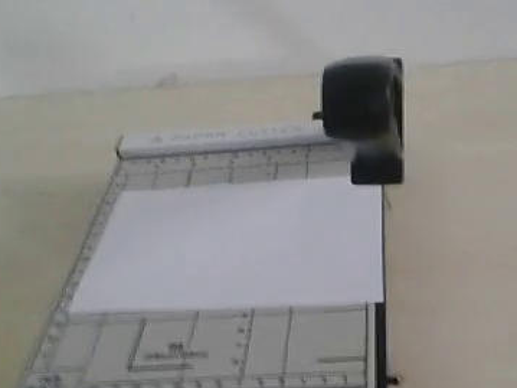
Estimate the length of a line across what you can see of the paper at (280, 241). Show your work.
Physical size: about 16.4 cm
Edges: (97, 249), (382, 238)
Size in the image = sqrt((382 - 97)^2 + (249 - 238)^2) = 285 px
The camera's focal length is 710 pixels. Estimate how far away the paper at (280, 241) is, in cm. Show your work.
Distance = focal length * physical size / size in the image = 710 * 16.4 / 285 = 40.9 cm
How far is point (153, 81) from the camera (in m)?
0.616
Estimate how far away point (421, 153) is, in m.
0.504
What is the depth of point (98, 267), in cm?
40.0
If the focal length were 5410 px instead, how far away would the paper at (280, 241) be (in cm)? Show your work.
Distance = focal length * physical size / size in the image = 5410 * 16.4 / 285 = 311.3 cm
